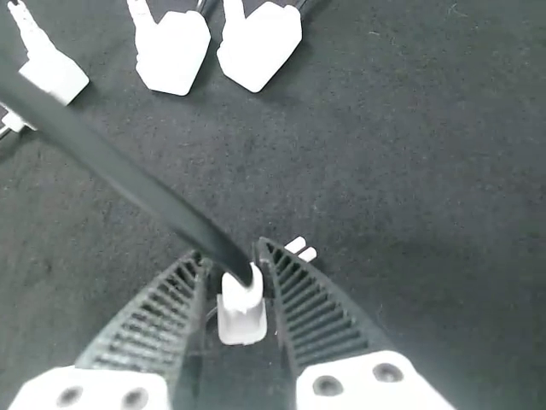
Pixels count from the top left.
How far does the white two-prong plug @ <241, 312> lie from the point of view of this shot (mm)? It's roughly 113 mm from the lens.
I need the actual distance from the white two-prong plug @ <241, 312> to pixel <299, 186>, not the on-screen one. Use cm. Roughly 10.6 cm.
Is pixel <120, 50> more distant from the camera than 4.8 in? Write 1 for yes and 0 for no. 1
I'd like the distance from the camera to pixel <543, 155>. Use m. Approximately 0.192 m.
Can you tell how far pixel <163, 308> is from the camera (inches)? I'd estimate 3.7 in.
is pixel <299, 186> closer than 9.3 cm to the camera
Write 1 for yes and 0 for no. 0
